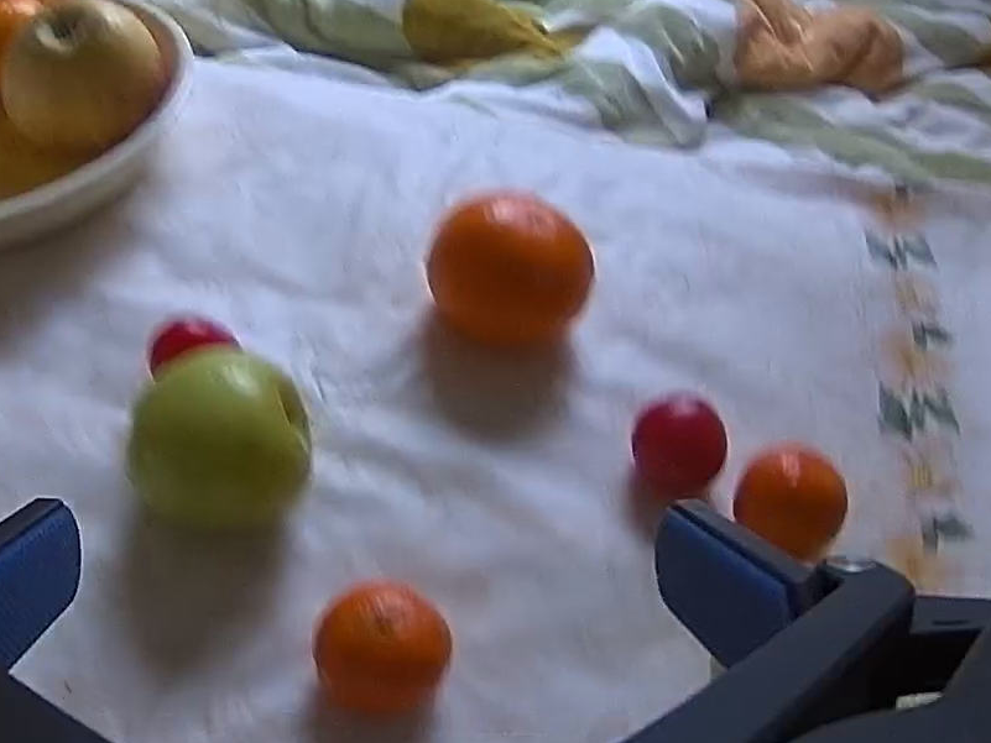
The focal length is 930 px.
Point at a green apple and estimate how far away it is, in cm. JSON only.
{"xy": [217, 454], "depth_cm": 23.9}
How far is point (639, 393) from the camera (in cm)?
30.6
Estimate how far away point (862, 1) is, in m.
0.938
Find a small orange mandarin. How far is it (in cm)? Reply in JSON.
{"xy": [382, 649], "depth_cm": 21.5}
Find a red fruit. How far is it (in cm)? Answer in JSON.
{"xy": [677, 437], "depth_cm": 26.8}
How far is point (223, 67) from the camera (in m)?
0.452
